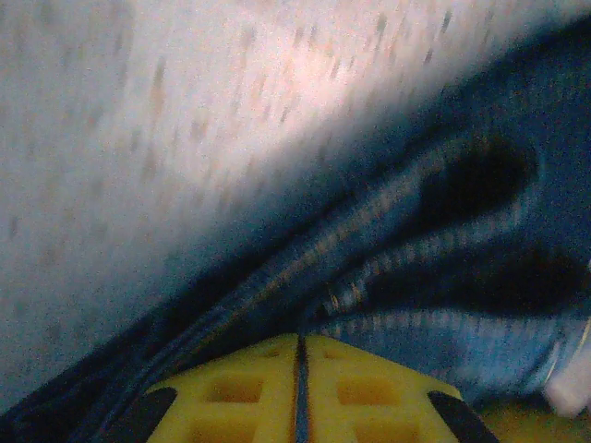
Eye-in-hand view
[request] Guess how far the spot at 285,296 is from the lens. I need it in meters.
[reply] 0.095 meters
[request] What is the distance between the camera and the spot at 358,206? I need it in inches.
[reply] 4.0 inches
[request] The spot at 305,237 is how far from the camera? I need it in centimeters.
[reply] 10.1 centimeters
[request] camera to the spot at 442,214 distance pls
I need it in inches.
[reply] 4.5 inches
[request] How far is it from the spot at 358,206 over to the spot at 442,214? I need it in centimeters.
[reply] 3.2 centimeters
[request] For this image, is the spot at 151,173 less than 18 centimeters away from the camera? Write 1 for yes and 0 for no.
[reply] 1
